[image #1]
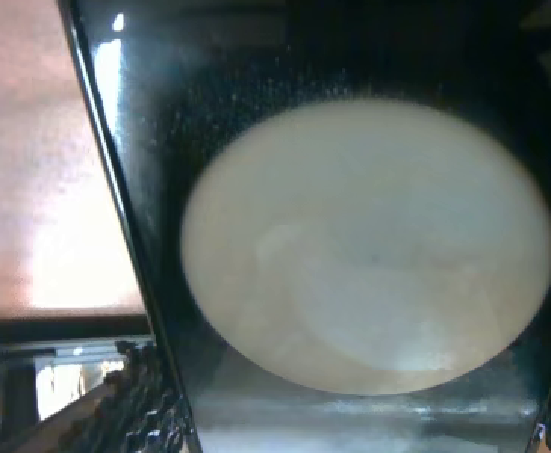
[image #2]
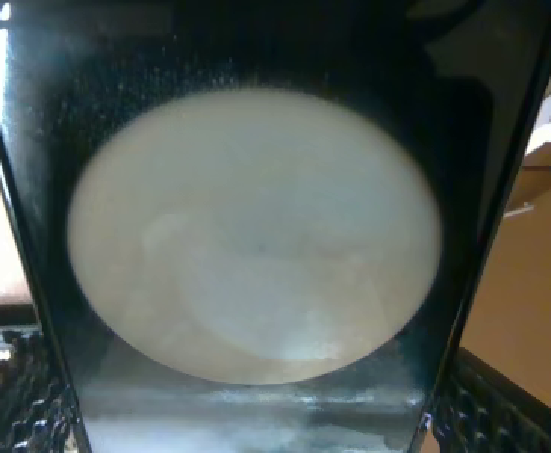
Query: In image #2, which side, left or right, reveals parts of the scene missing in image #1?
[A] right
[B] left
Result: [A] right
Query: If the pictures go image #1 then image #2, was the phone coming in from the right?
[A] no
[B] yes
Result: [B] yes
